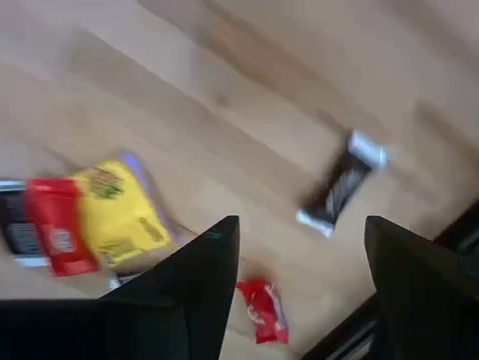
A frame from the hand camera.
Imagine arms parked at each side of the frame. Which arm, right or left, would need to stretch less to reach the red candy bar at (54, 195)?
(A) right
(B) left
B
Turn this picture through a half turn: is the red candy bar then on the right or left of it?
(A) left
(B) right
B
